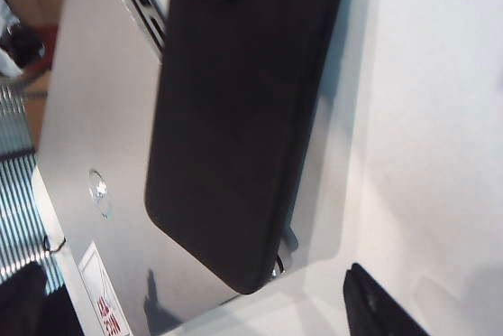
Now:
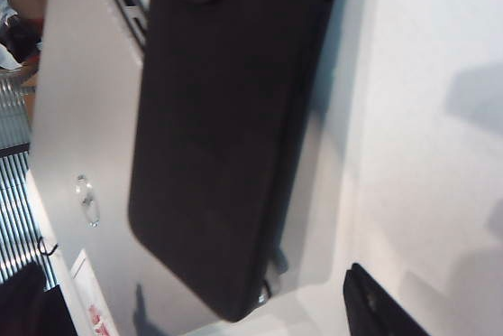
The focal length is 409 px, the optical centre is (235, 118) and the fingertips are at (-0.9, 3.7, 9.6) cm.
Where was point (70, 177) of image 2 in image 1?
[82, 172]
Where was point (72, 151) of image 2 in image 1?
[85, 146]
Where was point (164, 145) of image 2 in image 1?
[182, 132]
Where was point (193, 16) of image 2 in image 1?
[211, 13]
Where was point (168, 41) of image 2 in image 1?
[187, 36]
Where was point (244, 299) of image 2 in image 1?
[259, 269]
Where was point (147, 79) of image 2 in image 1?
[166, 72]
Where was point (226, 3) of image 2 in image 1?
[243, 0]
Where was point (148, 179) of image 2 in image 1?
[166, 165]
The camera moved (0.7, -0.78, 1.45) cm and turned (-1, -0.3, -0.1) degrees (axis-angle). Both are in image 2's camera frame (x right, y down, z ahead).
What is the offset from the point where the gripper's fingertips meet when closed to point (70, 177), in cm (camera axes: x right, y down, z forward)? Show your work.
In image 1: (82, 172)
Lens distortion: small
Without the rotation = (82, 172) rotated by (1, 0.3, 0.1) degrees = (85, 164)
Parallax in x = 85 - 70 = 15 px
Pixels from centre = 85 - 235 = -150 px
Depth = (focal length * move right - pixels from centre * move ahead) / parallax = (409 * 0.7 - (-150) * 1.45) / 15 = (286.3 - (-217.5)) / 15 = 503.8 / 15 = 33.6 cm
Right of the camera ≈ -13.4 cm
Down from the camera ≈ 4.8 cm
Offset = (right, down, depth) - fingertips = (-13.4, 4.8, 33.6) - (-0.9, 3.7, 9.6) = (-12.5, 1.1, 24.0) cm
Is that point where the fingertips would close? no
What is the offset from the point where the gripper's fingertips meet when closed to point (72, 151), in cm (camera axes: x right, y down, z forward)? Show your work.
In image 1: (85, 146)
Lens distortion: small
Without the rotation = (85, 146) rotated by (1, 0.3, 0.1) degrees = (88, 139)
Parallax in x = 88 - 72 = 16 px
Pixels from centre = 88 - 235 = -147 px
Depth = (focal length * move right - pixels from centre * move ahead) / parallax = (409 * 0.7 - (-147) * 1.45) / 16 = (286.3 - (-213.15)) / 16 = 499.45 / 16 = 31.2 cm
Right of the camera = (x - centre x) * depth / focal length = (72 - 235) * 31.2 / 409 = -12.4 cm
Down from the camera = (y - centre y) * depth / focal length = (151 - 118) * 31.2 / 409 = 2.5 cm
Offset = (right, down, depth) - fingertips = (-12.4, 2.5, 31.2) - (-0.9, 3.7, 9.6) = (-11.5, -1.2, 21.6) cm
Is that point where the fingertips would close? no
